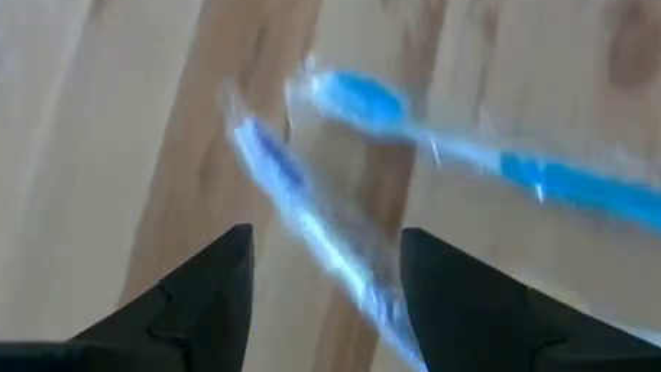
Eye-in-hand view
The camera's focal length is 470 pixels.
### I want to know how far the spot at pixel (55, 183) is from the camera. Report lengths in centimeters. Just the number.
15.9

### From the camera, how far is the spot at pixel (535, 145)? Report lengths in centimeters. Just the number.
16.4

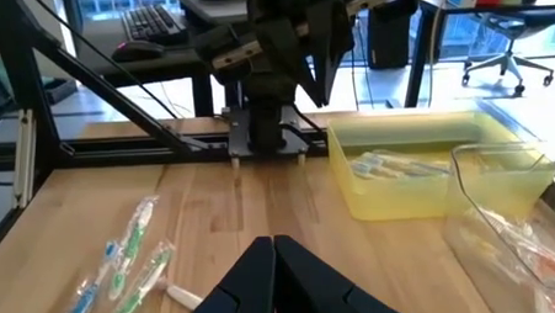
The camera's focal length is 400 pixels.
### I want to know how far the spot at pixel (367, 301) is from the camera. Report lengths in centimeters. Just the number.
6.8

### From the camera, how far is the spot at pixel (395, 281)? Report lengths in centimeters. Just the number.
43.2

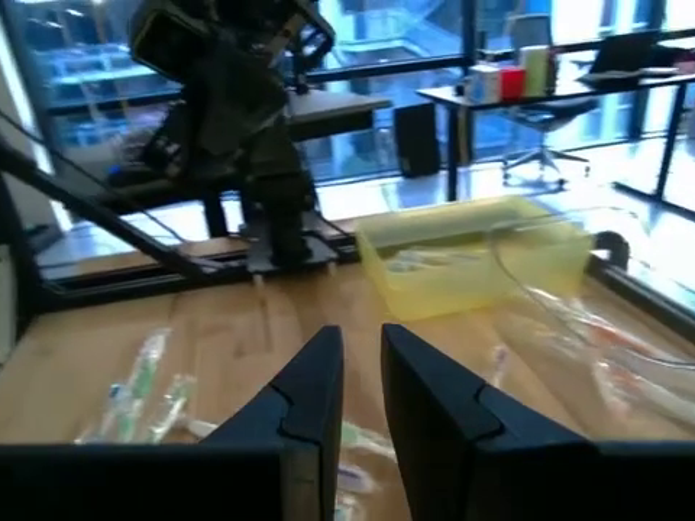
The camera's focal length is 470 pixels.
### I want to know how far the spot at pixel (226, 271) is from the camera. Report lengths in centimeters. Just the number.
65.8

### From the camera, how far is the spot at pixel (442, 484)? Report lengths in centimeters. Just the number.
6.8

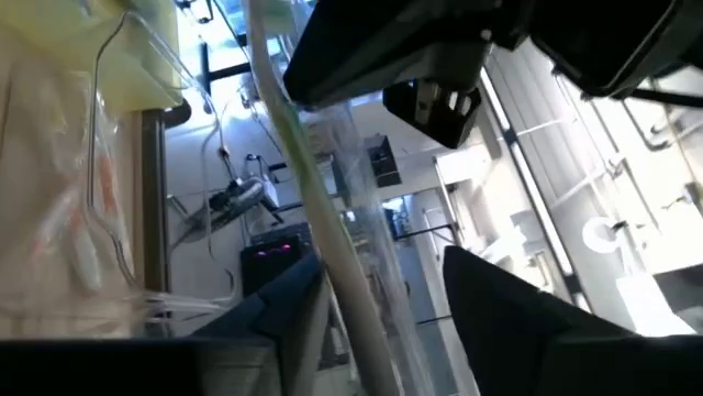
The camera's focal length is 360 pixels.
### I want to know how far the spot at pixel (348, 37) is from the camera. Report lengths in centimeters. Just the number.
10.9

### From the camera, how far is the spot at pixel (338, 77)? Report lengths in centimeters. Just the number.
11.2

